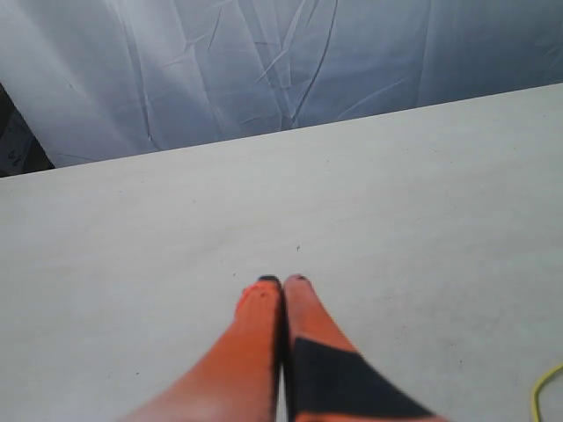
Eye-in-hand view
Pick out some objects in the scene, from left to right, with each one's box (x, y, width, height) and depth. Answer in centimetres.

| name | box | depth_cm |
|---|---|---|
| gray fabric curtain | [0, 0, 563, 166] | 71.8 |
| yellow cable | [531, 362, 32, 60] | 41.0 |

